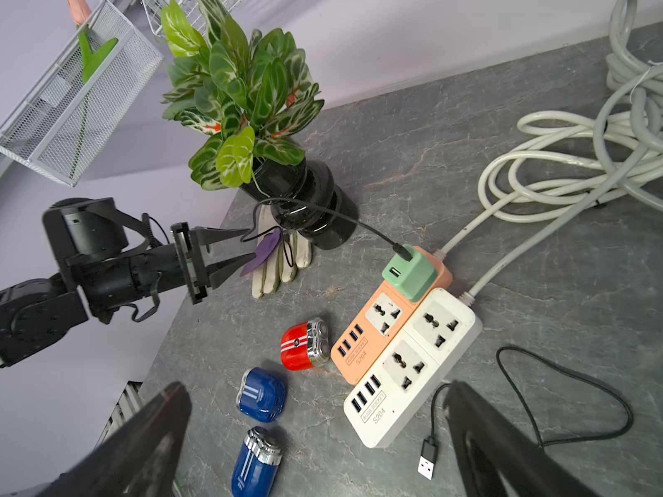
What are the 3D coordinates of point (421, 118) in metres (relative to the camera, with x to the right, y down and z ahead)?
(0.141, -0.194, 0.448)

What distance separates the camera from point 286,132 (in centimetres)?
24.5

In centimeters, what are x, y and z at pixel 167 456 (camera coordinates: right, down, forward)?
(-5.0, 5.9, 8.4)

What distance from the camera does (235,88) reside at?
213 mm

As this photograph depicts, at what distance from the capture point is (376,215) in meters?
0.419

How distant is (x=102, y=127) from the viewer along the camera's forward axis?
0.466 m

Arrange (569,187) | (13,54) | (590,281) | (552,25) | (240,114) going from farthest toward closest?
1. (13,54)
2. (552,25)
3. (569,187)
4. (590,281)
5. (240,114)

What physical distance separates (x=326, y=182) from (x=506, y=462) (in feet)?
1.112

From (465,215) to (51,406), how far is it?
833 millimetres

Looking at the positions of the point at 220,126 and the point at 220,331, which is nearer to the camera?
the point at 220,126

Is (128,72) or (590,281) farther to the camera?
(128,72)

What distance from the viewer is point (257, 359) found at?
43.7cm

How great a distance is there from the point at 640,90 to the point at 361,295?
1.035ft

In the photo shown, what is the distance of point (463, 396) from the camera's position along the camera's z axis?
0.088m

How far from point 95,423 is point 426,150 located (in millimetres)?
858

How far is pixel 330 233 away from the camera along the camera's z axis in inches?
16.12

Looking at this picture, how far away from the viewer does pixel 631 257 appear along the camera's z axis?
249mm

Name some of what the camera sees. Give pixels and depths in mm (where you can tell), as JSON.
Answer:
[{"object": "purple shaver", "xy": [267, 254], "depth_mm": 510}, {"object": "vase", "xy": [302, 193], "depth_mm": 363}, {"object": "blue shavers", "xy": [261, 394], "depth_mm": 364}, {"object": "black cable", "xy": [345, 217]}, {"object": "red shaver", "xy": [295, 348], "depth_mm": 362}, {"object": "loose cable", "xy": [427, 462]}]
